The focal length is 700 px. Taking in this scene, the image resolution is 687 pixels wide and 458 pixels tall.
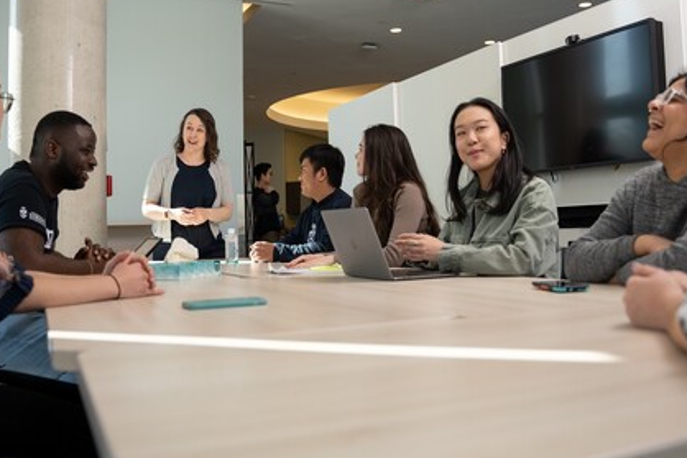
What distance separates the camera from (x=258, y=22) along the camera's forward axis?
715 cm

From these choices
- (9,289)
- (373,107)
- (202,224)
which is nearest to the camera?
(9,289)

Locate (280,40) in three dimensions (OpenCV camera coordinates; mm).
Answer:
(-715, -2141, 7867)

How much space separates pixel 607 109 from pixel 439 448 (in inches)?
151

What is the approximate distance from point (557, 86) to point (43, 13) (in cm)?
288

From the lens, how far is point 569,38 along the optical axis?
4089 mm

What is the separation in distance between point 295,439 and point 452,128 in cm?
199

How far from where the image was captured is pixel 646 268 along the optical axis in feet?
3.11

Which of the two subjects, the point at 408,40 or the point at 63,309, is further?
the point at 408,40

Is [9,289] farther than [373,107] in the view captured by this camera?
No

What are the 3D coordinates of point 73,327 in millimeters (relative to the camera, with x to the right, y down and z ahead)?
(-432, 157, 1143)

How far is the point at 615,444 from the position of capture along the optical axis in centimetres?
48

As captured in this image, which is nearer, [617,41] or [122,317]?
[122,317]

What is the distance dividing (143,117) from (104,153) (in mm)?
2516

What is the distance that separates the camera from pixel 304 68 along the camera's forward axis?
9.24 metres

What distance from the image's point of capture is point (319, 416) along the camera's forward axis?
0.56m

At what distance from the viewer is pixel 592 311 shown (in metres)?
1.13

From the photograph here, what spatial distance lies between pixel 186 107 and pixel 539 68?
3329 mm

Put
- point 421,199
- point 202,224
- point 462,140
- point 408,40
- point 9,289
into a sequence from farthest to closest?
point 408,40 > point 202,224 > point 421,199 > point 462,140 > point 9,289

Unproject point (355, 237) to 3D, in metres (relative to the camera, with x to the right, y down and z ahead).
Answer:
(0.03, 0.02, 1.92)

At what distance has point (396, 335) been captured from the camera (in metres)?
0.94

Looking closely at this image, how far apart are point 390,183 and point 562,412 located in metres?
2.33

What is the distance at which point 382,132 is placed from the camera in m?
2.88
